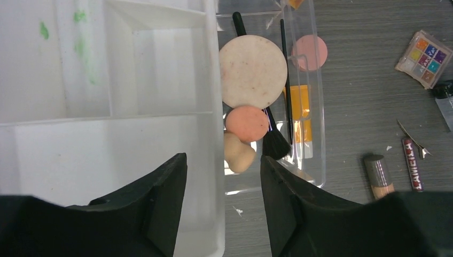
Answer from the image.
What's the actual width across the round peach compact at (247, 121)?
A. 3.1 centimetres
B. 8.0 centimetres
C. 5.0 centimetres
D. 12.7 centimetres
C.
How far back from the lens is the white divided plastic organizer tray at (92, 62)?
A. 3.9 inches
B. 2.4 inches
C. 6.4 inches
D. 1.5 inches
C.
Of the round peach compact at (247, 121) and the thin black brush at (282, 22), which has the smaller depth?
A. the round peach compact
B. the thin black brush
A.
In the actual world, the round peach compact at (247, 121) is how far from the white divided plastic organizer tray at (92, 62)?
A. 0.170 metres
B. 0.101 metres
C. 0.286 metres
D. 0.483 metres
A.
